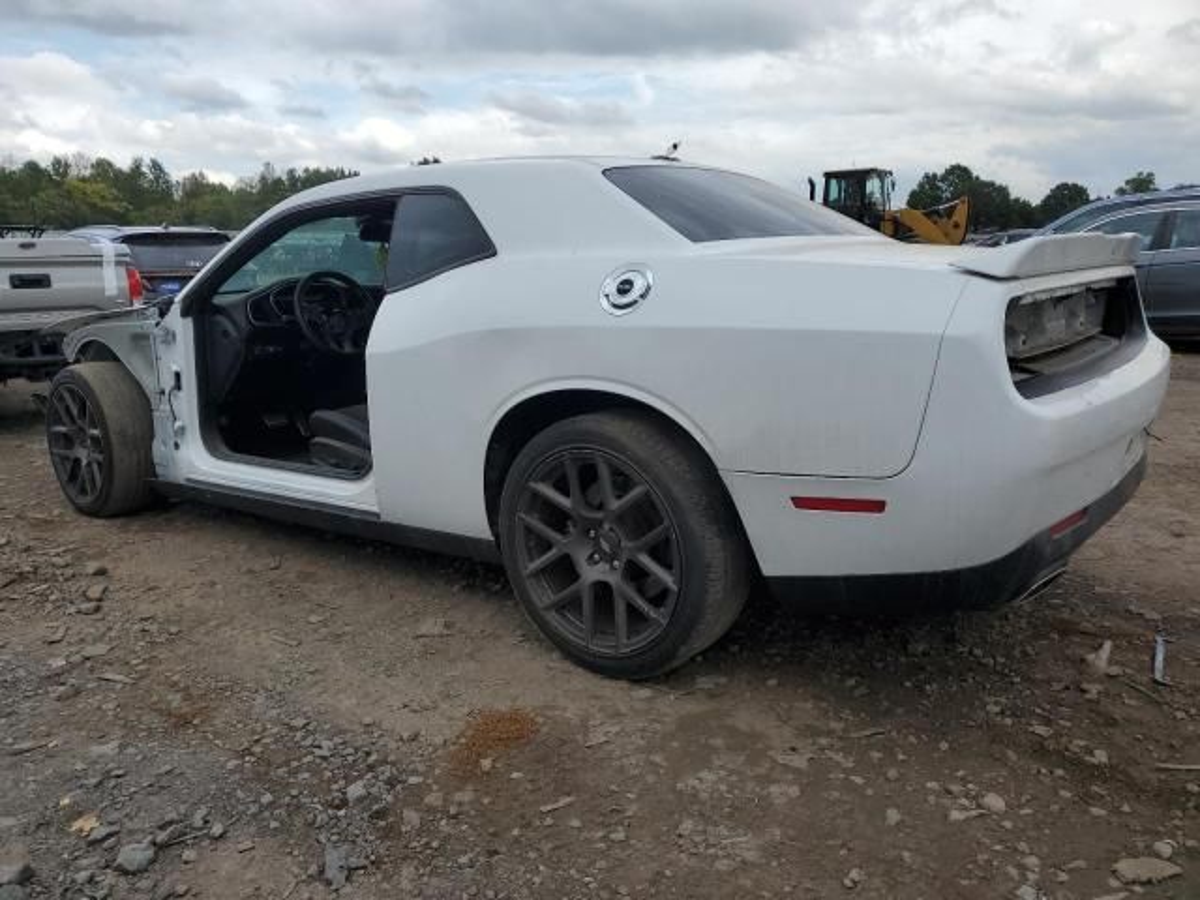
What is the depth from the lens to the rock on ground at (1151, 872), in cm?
221.3
